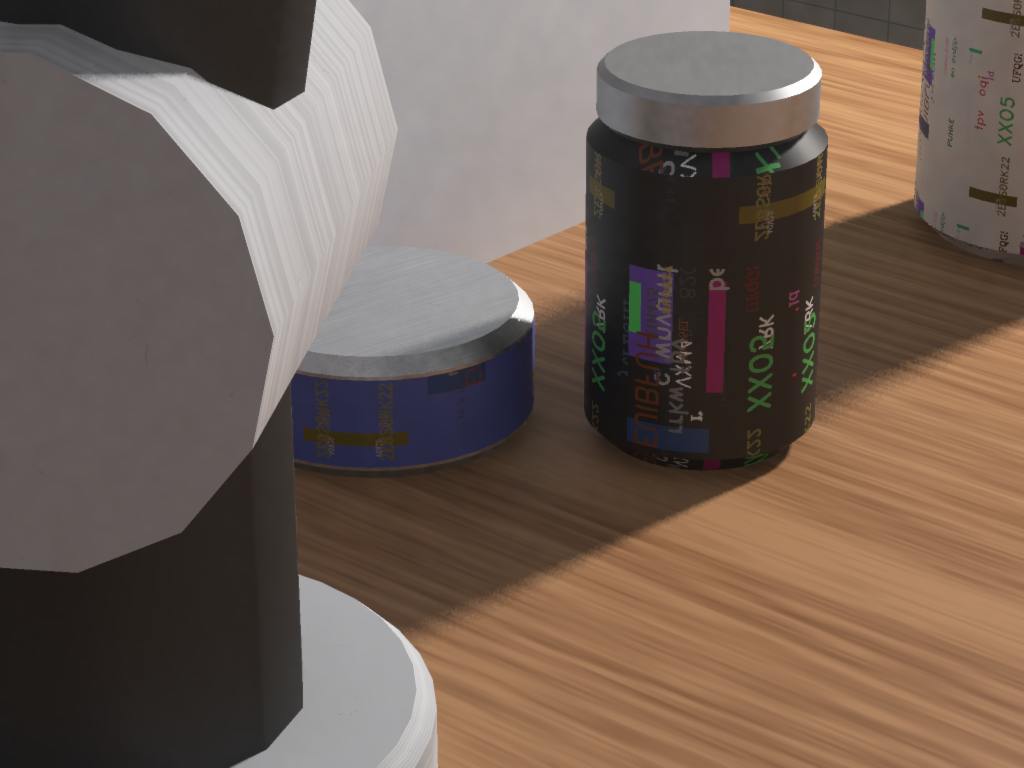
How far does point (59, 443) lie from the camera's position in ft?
1.509

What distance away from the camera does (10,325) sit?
452 millimetres

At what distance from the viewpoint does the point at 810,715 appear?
600 mm

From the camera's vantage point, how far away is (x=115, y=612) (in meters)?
0.493

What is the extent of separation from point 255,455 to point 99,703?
0.180 ft

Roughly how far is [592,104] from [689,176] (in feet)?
0.643

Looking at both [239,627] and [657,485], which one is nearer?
[239,627]

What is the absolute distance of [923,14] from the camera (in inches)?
57.71

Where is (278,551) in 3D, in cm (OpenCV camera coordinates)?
(-4.5, 3.2, 51.5)

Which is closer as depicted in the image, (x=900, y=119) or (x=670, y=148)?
(x=670, y=148)

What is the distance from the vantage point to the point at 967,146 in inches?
32.73

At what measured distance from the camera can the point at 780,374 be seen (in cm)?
70.0

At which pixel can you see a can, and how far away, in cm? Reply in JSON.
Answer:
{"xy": [414, 367], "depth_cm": 69.4}

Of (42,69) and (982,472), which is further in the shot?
(982,472)

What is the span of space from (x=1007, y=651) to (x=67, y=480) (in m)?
0.256

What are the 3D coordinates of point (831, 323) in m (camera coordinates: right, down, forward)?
(0.095, -0.018, 0.800)

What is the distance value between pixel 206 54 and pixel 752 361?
271mm

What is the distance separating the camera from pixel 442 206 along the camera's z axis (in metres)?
0.820
